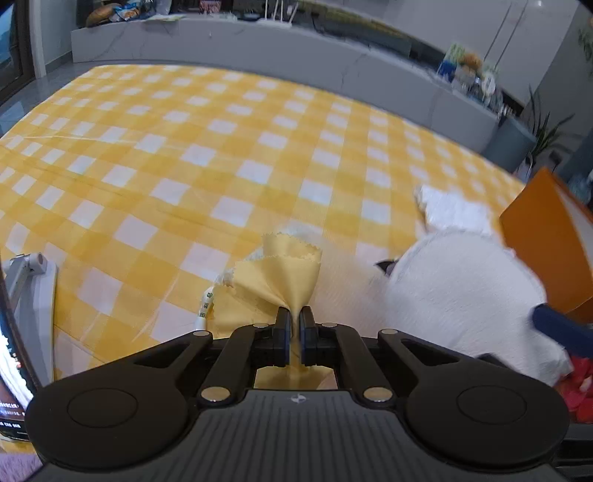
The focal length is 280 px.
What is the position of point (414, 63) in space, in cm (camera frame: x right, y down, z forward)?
(73.7, -118.8, 135.2)

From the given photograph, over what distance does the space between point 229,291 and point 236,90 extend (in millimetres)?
338

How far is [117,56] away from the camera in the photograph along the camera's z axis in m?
1.253

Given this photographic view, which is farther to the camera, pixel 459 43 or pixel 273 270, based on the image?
pixel 459 43

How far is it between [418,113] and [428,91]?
15.8 centimetres

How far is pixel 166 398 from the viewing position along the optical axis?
55 millimetres

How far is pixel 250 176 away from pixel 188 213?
73 millimetres

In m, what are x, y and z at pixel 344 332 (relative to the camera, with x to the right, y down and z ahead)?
(0.016, 0.030, 0.097)

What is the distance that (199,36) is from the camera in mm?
1187

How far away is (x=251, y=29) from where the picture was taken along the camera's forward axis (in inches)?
45.24

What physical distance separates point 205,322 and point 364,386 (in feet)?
0.446

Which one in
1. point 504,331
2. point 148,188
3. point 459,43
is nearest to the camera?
point 504,331

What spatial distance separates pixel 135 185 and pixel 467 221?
362 millimetres

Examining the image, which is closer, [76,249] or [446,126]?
[76,249]

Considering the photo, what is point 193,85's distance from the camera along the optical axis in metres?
0.350

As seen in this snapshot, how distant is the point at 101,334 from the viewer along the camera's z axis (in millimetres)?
145

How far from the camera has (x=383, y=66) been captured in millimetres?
1216

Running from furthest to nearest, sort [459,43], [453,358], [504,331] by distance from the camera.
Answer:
[459,43] > [504,331] > [453,358]

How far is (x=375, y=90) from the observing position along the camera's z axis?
134.5cm

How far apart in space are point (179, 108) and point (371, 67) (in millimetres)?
1355

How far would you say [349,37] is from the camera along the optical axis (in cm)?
131.5

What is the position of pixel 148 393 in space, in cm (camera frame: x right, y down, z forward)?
(-3.8, 3.6, 5.5)

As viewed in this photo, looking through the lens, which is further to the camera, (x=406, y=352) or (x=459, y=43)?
(x=459, y=43)
